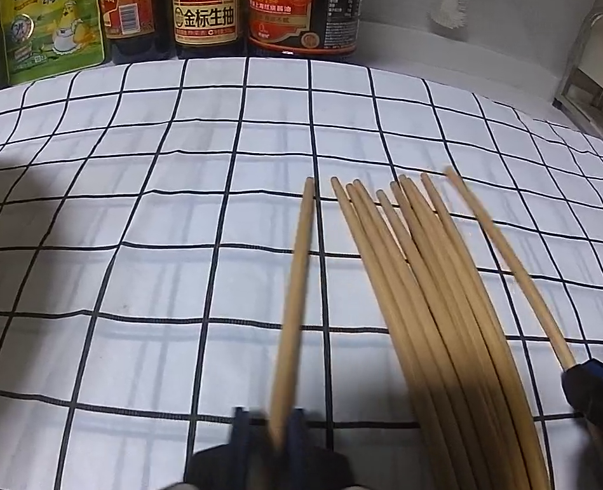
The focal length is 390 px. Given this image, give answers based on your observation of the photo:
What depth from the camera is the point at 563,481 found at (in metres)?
0.111

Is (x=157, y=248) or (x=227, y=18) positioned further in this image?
(x=227, y=18)

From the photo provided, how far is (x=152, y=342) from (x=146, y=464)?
4.8 centimetres

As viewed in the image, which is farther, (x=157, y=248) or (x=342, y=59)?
(x=342, y=59)

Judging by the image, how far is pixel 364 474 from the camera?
4.40 inches

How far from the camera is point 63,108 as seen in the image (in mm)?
256

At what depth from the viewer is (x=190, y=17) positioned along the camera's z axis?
11.77 inches

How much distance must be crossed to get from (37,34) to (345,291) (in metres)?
0.424

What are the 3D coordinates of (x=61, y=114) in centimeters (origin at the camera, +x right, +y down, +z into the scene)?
(-18.3, -11.3, 25.5)

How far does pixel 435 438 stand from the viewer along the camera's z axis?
121mm

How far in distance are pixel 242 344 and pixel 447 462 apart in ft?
0.289

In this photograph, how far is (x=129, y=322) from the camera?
14.3 cm

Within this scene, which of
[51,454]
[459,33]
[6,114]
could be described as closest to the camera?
[51,454]

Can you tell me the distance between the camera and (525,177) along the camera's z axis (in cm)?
25.2

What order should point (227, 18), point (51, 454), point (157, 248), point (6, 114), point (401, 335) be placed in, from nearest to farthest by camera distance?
point (51, 454) → point (401, 335) → point (157, 248) → point (6, 114) → point (227, 18)

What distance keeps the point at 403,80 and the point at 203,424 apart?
28.7cm

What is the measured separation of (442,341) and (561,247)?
12.8 cm

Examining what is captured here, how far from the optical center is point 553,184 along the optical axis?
0.253 meters

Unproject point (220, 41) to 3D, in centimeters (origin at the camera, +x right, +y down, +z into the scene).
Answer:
(-6.8, -19.2, 32.1)

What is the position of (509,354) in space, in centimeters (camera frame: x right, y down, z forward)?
(9.2, 4.3, 14.8)

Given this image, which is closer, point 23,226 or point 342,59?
point 23,226

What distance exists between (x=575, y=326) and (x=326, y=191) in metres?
0.154

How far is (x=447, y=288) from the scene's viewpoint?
0.168 meters
